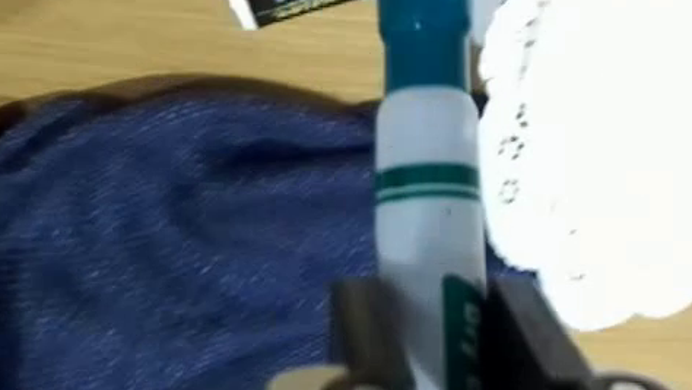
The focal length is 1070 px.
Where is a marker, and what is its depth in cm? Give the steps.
Position in the image: (427, 195)
Edge pixels: (376, 201), (479, 197)
Apparent size = sqrt((479 - 376)^2 + (201 - 197)^2) = 103 px
Actual size: about 1.7 cm
Depth = focal length * actual size / apparent size = 1070 * 1.7 / 103 = 17.7 cm
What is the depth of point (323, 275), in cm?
46.0
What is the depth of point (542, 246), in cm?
46.6
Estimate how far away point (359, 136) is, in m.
0.443
